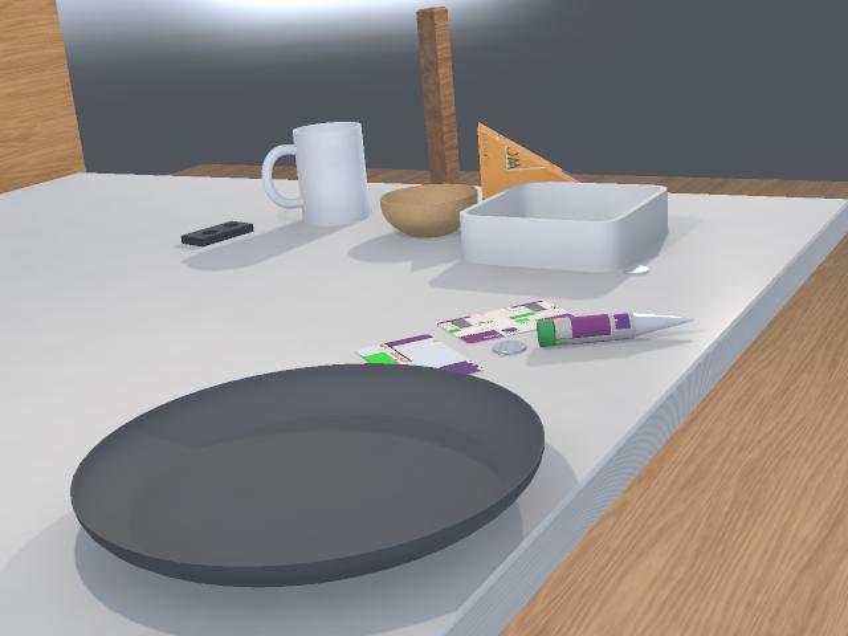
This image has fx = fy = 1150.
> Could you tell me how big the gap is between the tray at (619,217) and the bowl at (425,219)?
about 28 millimeters
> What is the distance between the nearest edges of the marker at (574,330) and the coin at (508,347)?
about 8 millimeters
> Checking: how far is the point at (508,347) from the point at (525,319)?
about 60 millimeters
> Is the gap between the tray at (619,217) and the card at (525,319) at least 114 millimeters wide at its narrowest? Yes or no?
no
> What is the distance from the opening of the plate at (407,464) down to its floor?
about 22 millimeters
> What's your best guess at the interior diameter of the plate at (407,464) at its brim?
about 225 millimeters
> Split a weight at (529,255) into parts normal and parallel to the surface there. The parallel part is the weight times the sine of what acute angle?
about 90 degrees
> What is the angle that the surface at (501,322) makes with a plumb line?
about 90 degrees
